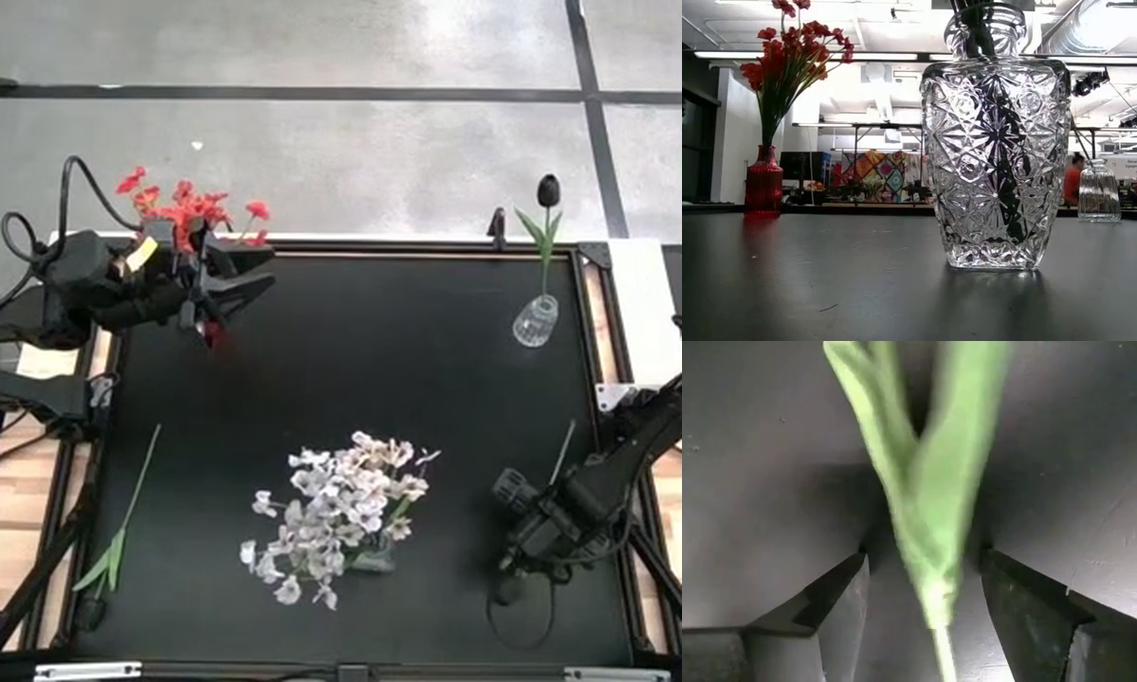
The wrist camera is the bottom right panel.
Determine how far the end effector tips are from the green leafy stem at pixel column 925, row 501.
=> approximately 1.0 in
